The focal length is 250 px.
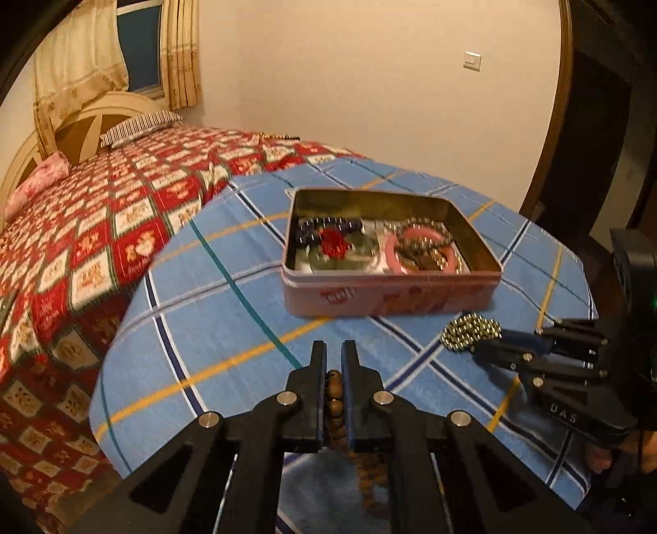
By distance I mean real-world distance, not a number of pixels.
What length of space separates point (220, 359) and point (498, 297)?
27.2cm

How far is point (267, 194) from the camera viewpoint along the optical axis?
32.8 centimetres

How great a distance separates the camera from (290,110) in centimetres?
155.9

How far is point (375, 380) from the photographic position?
9.2 centimetres

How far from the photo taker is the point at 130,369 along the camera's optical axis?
0.464 feet

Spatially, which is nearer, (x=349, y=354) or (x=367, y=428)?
(x=367, y=428)

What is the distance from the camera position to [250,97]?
1702 mm

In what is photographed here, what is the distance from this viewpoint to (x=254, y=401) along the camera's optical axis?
14.6 cm

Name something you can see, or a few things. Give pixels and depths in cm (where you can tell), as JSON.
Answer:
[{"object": "red patterned quilt", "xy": [90, 230]}, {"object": "blue checked tablecloth", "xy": [230, 312], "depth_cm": 19.7}, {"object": "open pink tin", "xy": [390, 294], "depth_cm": 19.4}, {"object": "brown wooden bead string", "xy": [335, 405]}]

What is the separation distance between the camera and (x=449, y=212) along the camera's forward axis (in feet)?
0.961

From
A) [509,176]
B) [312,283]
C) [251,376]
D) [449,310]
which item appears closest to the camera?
[251,376]

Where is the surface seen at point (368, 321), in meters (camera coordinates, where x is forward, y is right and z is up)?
(0.207, 0.031, -0.031)

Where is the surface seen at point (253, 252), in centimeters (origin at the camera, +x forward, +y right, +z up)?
(25.4, -8.1, 3.2)

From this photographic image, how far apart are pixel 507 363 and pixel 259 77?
235.0 cm

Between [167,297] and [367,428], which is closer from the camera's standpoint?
[367,428]

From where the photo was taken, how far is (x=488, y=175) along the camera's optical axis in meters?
1.010

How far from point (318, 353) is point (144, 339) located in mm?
158

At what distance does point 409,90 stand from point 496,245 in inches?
47.49
